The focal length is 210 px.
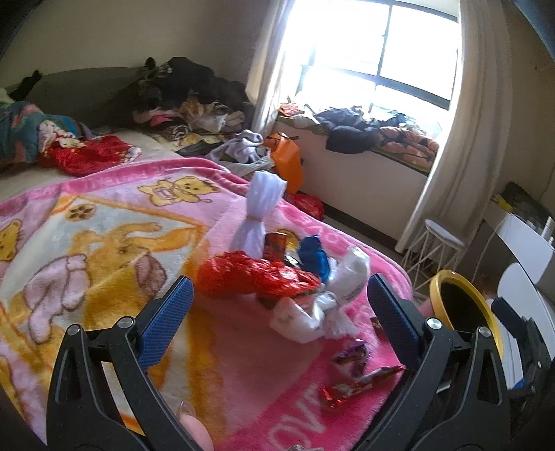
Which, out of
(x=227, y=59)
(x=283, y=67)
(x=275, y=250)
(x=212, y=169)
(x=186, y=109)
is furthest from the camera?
(x=227, y=59)

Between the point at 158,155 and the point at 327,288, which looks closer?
the point at 327,288

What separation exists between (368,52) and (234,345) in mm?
2650

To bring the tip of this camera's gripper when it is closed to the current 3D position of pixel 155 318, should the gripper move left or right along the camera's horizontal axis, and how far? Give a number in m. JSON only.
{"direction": "left", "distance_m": 0.048}

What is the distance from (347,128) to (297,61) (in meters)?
1.021

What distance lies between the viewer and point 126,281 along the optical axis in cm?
22.4

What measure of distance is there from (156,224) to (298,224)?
29.8cm

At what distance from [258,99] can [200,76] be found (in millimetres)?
550

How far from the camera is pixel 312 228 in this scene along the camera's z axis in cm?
47.5

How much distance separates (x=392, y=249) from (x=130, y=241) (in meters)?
1.644

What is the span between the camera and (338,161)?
157.6 cm

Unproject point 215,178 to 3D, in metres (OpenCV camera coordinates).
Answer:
(-0.191, -0.130, 0.635)

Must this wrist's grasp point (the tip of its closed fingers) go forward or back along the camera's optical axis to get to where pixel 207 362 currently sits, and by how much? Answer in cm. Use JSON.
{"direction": "forward", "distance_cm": 4.5}

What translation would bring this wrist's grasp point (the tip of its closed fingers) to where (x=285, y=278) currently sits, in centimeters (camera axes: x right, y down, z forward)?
(0.9, 2.8, 9.9)

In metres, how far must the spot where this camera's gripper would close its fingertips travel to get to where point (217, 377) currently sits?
0.140

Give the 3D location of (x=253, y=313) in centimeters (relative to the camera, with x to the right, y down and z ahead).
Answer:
(-3.0, 11.5, 24.7)

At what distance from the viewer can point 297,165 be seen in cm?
158.7

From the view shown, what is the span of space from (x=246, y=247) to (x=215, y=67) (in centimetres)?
259.9

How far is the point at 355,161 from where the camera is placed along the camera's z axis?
1.492 m

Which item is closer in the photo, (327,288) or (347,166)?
(327,288)

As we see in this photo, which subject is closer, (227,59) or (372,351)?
(372,351)

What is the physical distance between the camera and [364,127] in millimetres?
1371

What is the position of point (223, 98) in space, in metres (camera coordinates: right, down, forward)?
(-0.451, -1.026, 1.539)

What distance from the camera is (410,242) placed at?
1176mm

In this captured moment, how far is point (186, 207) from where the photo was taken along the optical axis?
1.495 ft

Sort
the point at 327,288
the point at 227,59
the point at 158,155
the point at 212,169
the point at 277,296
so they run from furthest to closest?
the point at 227,59 → the point at 158,155 → the point at 212,169 → the point at 327,288 → the point at 277,296

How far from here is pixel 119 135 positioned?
3.747 ft
